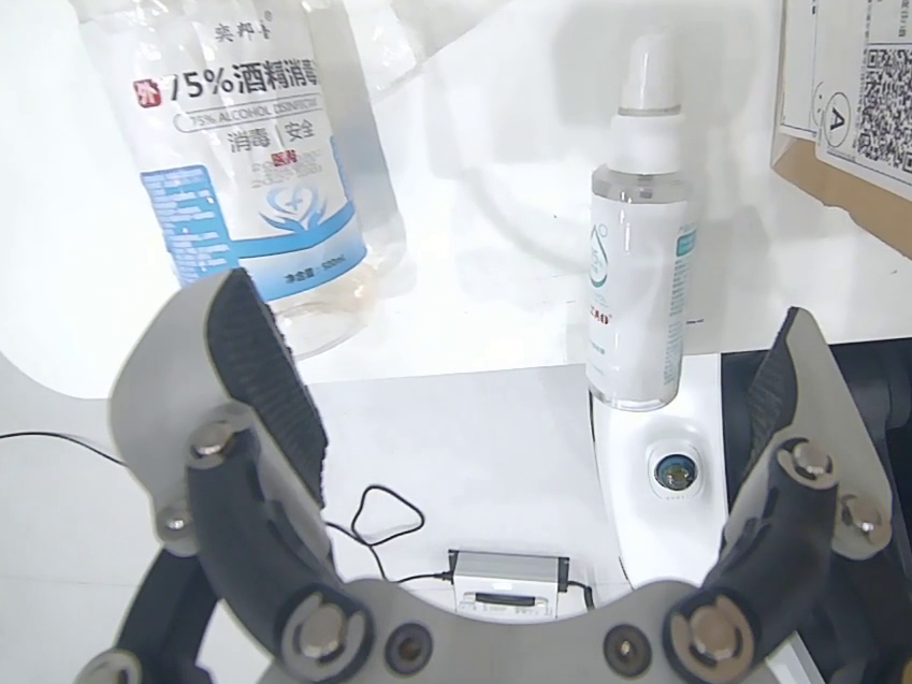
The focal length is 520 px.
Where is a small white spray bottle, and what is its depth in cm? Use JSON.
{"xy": [643, 198], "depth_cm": 17.3}
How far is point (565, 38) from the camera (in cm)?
18.5
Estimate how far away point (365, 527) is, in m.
1.188
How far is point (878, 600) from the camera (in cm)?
7.0
